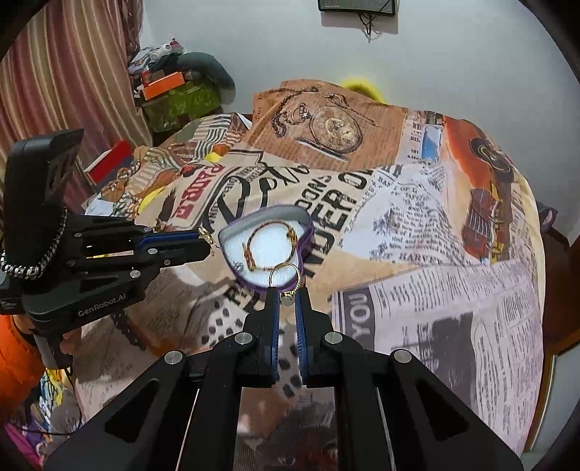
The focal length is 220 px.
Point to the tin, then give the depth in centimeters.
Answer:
(308, 236), 22.8 centimeters

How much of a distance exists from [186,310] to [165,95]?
1478 millimetres

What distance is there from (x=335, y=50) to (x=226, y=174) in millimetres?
1180

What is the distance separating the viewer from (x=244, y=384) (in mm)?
66

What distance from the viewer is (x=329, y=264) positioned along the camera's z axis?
0.763 ft

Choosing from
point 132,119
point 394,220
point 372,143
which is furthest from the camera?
point 132,119

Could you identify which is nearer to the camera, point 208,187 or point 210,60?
point 208,187

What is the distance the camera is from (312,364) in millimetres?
69

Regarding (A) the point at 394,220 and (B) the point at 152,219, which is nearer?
(A) the point at 394,220

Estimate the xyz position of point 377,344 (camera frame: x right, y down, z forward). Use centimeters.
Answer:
(7.3, 8.0, 14.8)

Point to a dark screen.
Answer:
(357,5)

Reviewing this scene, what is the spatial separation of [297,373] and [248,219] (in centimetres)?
16.8

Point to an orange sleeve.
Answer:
(14, 366)

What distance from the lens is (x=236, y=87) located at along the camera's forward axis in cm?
134.6

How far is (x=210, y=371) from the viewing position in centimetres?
6.1

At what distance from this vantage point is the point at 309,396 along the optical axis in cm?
12.9

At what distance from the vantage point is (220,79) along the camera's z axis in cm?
123.1

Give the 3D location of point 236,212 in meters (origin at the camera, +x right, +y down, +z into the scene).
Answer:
(-0.060, -0.036, 0.286)

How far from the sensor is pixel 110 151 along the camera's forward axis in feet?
2.728

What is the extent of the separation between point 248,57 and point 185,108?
545mm
